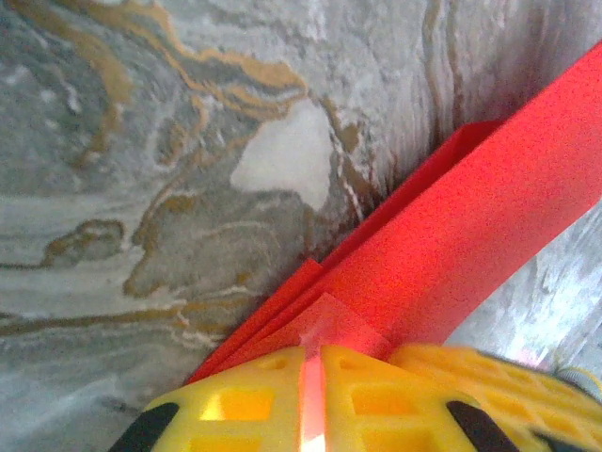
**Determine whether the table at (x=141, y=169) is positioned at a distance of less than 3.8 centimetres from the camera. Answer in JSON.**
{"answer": false}

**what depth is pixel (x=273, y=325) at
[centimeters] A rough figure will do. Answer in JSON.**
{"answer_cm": 8}

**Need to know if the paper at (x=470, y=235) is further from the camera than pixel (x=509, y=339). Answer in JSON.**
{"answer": false}

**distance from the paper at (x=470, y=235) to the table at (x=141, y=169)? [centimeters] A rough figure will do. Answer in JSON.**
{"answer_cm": 7}

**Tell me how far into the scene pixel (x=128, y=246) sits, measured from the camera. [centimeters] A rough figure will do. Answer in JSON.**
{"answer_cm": 5}

